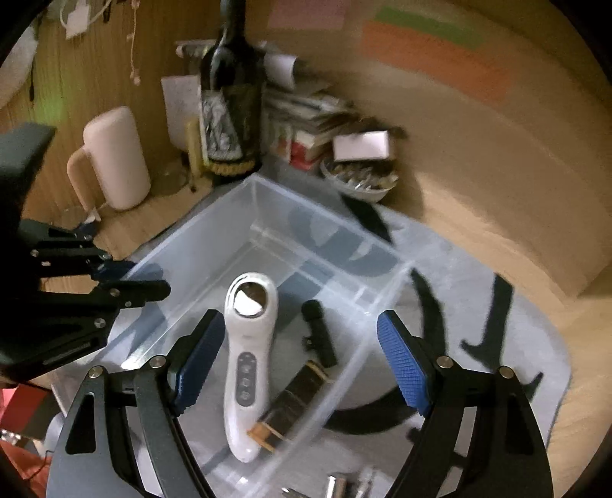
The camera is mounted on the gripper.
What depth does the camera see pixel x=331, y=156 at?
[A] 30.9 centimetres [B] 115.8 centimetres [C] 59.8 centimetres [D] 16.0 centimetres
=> [A]
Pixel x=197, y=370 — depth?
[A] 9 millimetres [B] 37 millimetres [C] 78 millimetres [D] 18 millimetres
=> [C]
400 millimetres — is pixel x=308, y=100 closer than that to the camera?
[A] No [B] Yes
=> [B]
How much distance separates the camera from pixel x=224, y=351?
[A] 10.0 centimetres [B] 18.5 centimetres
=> [B]
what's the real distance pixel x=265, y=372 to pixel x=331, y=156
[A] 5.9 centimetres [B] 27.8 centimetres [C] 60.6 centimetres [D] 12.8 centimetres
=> [B]
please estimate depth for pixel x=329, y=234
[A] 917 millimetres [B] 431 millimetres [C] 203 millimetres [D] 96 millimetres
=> [C]
